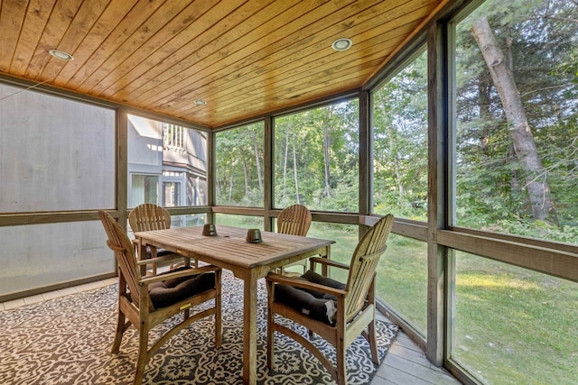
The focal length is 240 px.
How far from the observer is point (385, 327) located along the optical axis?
7.59 ft

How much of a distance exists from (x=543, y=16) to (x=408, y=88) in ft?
3.46

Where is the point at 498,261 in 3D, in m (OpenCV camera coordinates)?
(1.25, 0.41, 1.43)

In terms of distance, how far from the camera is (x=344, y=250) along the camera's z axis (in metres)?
3.13

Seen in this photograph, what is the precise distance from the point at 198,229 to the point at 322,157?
1.89 m

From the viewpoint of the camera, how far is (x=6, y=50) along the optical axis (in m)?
2.19

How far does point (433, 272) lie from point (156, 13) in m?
2.77

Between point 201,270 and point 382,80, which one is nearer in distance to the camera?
point 201,270

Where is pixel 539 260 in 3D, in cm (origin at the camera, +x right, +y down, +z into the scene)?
(122, 33, 117)

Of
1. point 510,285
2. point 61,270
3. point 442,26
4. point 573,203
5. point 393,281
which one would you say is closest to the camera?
point 573,203

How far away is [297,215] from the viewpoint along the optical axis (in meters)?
3.04

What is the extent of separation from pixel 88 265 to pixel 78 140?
1.79m

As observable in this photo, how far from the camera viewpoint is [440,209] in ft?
5.78

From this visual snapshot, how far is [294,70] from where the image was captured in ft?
8.56

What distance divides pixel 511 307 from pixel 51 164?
4880 mm

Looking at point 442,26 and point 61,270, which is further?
point 61,270

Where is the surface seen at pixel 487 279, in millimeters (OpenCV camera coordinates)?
(1261, 552, 1533)

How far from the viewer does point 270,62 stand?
244cm

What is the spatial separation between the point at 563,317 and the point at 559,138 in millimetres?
877

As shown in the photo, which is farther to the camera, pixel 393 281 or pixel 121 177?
pixel 121 177

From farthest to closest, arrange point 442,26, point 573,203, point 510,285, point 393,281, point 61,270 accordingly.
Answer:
point 61,270 → point 393,281 → point 442,26 → point 510,285 → point 573,203

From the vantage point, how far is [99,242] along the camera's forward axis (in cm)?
354

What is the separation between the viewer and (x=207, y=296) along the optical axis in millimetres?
1910
